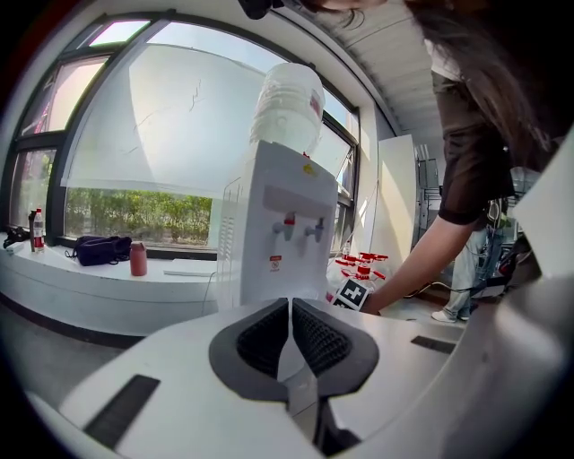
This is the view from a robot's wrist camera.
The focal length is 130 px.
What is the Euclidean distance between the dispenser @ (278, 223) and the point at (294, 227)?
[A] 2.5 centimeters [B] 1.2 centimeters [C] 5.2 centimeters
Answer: [C] 5.2 centimeters
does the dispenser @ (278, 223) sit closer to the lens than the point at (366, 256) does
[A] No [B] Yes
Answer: [B] Yes
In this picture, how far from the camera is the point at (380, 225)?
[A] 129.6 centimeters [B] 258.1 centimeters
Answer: [A] 129.6 centimeters
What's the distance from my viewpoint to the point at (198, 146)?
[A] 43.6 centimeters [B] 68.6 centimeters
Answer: [B] 68.6 centimeters
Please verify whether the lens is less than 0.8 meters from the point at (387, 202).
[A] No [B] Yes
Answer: [A] No
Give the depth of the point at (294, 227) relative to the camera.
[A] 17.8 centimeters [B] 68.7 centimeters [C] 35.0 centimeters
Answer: [C] 35.0 centimeters
